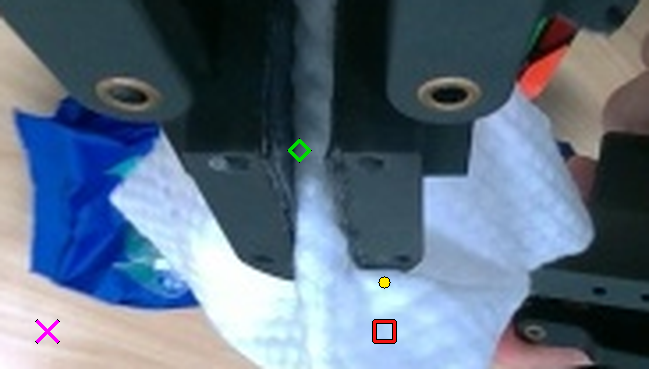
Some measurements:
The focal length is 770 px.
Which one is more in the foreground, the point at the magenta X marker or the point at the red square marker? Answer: Weighing the point at the magenta X marker against the point at the red square marker for camera distance, the nearer is the point at the red square marker.
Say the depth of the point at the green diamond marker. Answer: The depth at the point at the green diamond marker is 3.6 inches.
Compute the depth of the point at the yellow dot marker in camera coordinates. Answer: The camera is separated from the point at the yellow dot marker by 4.1 inches.
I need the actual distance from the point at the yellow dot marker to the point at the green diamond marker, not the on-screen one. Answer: The point at the green diamond marker lies at a distance from the point at the yellow dot marker of about 0.9 inches.
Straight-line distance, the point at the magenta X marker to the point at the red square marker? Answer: A straight line from the point at the magenta X marker to the point at the red square marker would be 14.3 inches long.
